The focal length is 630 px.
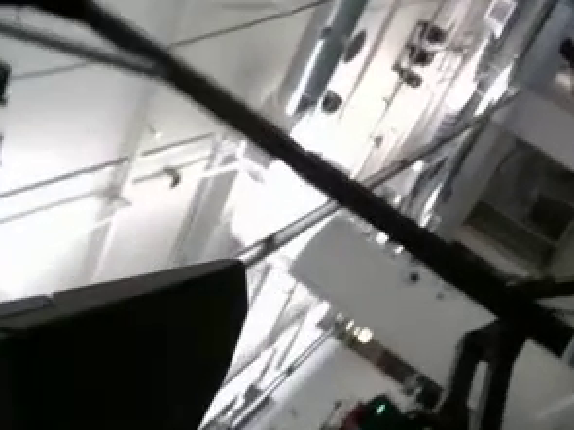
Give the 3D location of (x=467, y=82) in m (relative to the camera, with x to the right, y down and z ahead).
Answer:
(1.426, -1.048, 4.803)

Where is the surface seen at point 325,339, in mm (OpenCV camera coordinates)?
(377, 1131, 5881)

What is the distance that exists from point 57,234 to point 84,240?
0.211 m

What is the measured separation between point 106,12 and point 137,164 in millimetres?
2935

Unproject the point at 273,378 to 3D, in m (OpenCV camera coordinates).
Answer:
(-0.090, 1.453, 5.867)

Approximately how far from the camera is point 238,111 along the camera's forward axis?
2.989ft

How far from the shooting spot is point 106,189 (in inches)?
147.45

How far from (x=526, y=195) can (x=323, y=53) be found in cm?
194.1

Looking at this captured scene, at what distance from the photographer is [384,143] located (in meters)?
4.936

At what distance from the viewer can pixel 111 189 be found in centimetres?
377.9

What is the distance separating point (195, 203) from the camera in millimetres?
4602

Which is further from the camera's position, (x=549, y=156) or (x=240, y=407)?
(x=240, y=407)

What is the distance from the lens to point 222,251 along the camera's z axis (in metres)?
4.694

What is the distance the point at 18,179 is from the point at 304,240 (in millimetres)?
2080

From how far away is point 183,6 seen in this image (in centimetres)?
334.8

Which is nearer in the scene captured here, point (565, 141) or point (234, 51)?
point (234, 51)

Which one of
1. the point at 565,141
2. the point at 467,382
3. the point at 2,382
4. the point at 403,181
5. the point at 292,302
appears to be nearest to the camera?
the point at 2,382

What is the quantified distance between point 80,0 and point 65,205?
8.984ft

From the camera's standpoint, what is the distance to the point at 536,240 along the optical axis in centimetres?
471.0

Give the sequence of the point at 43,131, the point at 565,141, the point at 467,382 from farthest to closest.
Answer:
the point at 565,141
the point at 43,131
the point at 467,382

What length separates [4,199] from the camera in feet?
10.600

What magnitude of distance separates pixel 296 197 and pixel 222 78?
42.16 inches

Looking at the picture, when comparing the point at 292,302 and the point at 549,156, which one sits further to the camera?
the point at 292,302
